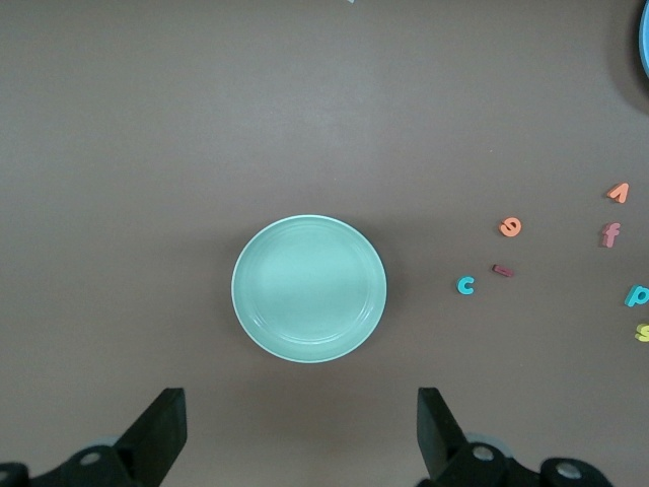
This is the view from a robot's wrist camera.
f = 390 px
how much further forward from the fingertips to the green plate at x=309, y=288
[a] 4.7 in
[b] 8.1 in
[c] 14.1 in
c
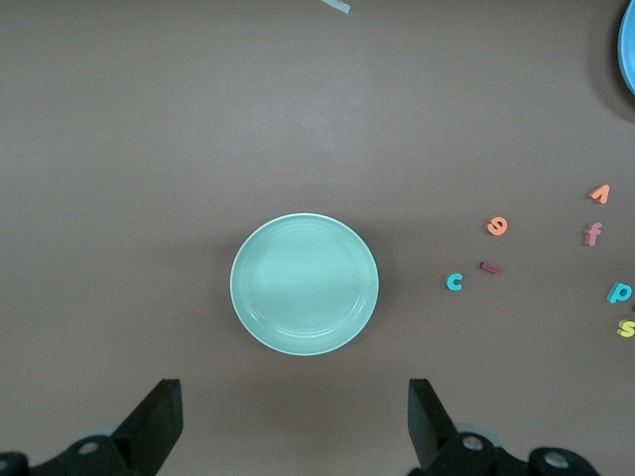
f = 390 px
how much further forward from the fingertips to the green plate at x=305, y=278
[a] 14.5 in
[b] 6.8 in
a
